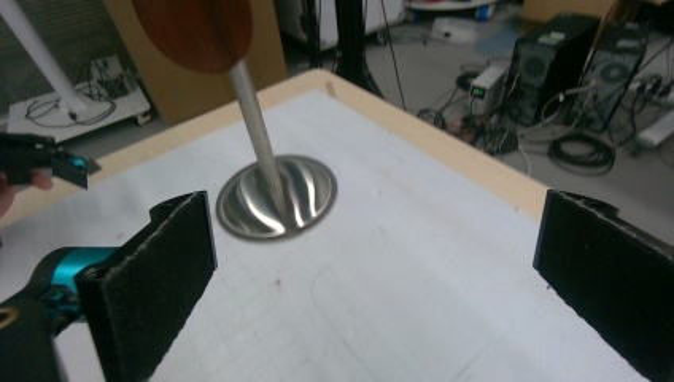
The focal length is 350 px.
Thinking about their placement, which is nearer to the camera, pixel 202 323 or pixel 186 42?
pixel 186 42

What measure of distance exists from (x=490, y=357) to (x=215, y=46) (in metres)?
0.306

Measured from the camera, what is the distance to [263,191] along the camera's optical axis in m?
0.414

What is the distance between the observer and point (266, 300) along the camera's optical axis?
32.0 cm

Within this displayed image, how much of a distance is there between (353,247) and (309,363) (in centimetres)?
11.8

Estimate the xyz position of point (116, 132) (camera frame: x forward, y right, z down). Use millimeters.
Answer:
(1816, -1163, -304)

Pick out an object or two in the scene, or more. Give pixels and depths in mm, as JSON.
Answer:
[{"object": "pole", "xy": [255, 120], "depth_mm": 339}]

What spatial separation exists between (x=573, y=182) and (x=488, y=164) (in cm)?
107.3

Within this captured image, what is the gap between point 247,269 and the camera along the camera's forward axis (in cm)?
34.6

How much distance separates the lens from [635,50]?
124.1cm

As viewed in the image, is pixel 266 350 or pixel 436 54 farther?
pixel 436 54

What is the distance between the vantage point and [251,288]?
330 mm

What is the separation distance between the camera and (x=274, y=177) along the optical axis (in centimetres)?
39.3

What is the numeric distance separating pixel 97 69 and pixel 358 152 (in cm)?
208.7

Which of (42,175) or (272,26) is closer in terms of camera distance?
(42,175)

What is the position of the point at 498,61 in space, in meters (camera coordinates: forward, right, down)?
(2.029, 0.954, -0.761)

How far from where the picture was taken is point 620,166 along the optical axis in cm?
131.4

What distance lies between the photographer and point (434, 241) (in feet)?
1.143
